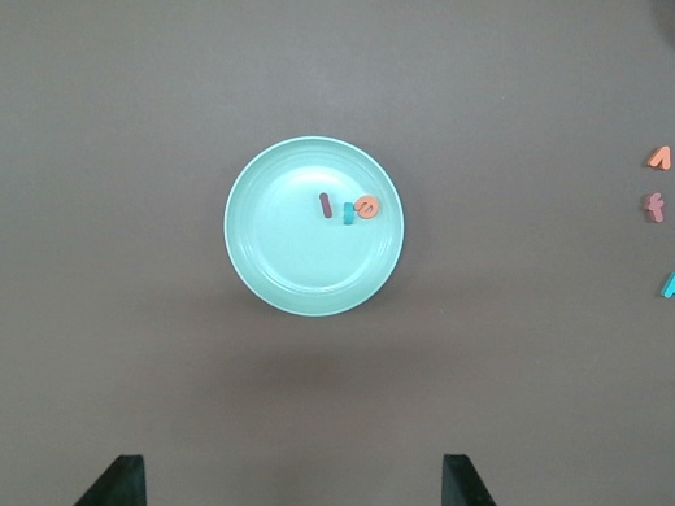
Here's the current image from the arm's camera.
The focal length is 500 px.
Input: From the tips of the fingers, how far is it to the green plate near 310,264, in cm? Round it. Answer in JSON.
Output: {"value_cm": 42}
